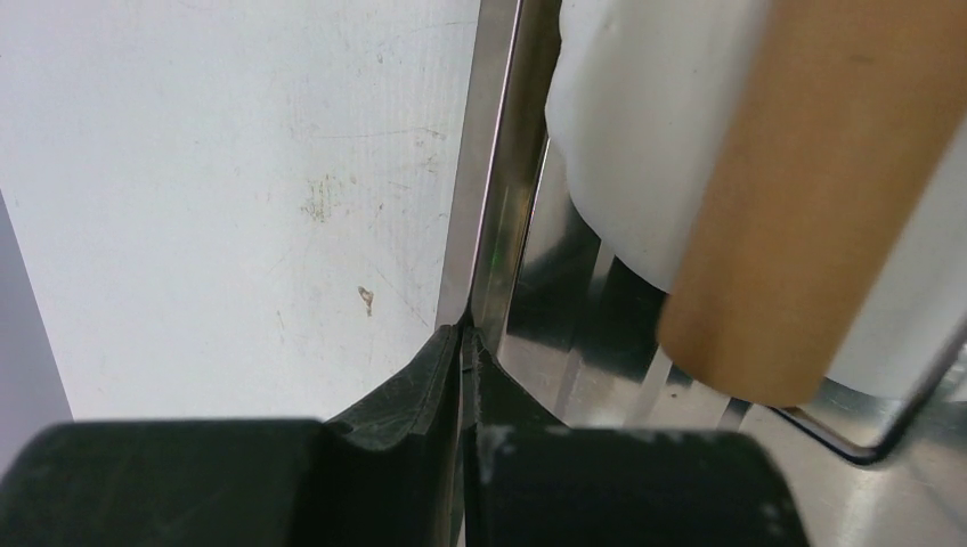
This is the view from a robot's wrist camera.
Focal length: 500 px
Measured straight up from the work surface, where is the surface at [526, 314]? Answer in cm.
0.0
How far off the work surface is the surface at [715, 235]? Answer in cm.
3.4
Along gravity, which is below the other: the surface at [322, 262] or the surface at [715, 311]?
surface at [322, 262]
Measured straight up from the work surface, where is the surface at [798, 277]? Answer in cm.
3.8
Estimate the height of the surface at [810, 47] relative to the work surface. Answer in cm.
3.6
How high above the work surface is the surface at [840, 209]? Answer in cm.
3.8
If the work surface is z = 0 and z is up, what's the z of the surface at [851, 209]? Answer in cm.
3.7
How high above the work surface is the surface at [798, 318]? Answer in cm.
3.8
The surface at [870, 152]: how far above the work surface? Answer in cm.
3.8
